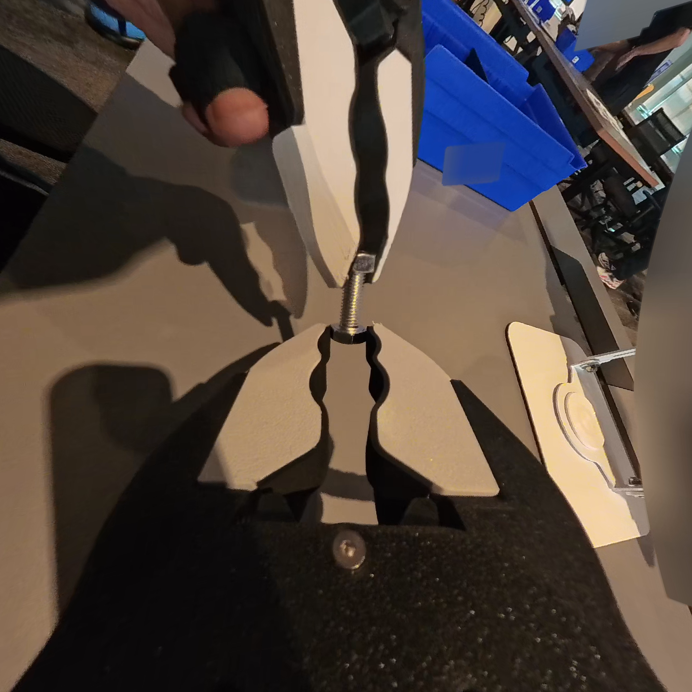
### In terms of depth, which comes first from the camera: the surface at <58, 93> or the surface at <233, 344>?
The surface at <233, 344>.

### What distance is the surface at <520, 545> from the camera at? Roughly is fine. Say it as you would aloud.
Five centimetres.

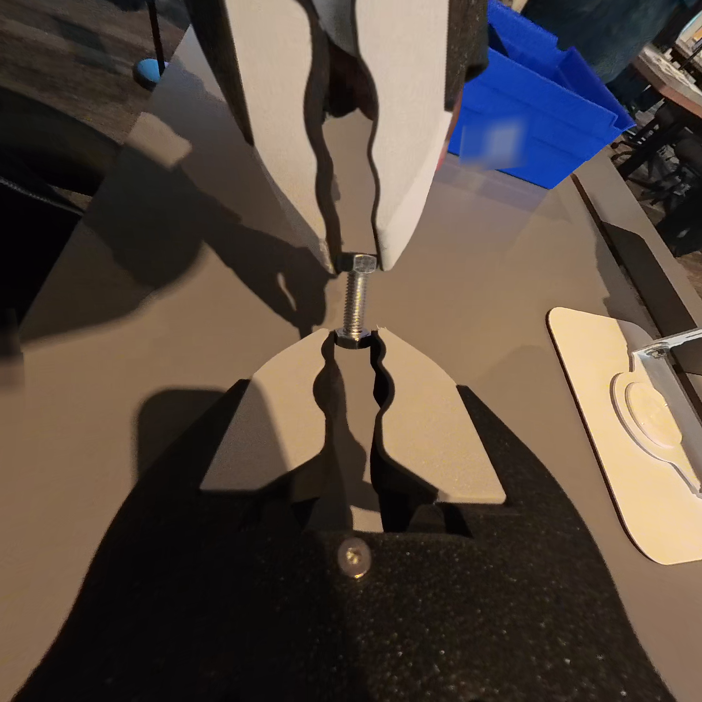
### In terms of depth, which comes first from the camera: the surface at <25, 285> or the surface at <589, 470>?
The surface at <25, 285>.

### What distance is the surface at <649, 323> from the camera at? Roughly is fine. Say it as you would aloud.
Thirty-seven centimetres.

